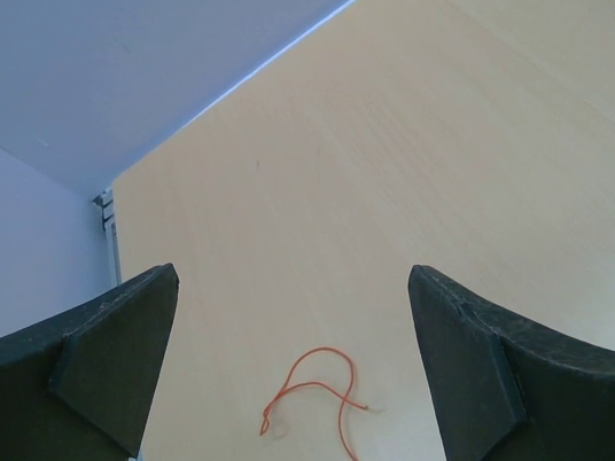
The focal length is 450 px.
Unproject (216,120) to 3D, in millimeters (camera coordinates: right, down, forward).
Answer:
(-124, -149, 610)

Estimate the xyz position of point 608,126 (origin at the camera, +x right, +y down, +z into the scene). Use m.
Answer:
(0.242, -0.084, 0.355)

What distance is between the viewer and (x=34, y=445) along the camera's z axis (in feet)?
0.249

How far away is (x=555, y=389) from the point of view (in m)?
0.064

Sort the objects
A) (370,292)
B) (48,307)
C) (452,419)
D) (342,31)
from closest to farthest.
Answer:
(452,419) < (370,292) < (48,307) < (342,31)

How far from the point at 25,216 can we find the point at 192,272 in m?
0.232

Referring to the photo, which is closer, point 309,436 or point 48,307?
point 309,436

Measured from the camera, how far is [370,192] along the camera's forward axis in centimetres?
43.5

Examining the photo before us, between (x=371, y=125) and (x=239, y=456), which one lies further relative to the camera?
(x=371, y=125)

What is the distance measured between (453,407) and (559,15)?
45.7 centimetres

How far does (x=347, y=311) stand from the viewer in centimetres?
38.9

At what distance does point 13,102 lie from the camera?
547 millimetres

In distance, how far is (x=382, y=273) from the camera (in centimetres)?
39.0

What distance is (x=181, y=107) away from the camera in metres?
0.633

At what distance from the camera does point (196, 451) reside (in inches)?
15.50

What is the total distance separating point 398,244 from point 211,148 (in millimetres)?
304

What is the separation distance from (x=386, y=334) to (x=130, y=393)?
10.80 inches

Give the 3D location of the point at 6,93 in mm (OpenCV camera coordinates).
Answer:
(-364, -166, 537)

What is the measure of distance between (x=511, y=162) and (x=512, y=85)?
0.087m

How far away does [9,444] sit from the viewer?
7.0 centimetres

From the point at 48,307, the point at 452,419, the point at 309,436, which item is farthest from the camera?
the point at 48,307

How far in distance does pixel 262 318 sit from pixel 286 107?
26.8 centimetres

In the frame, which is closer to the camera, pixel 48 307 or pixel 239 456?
pixel 239 456
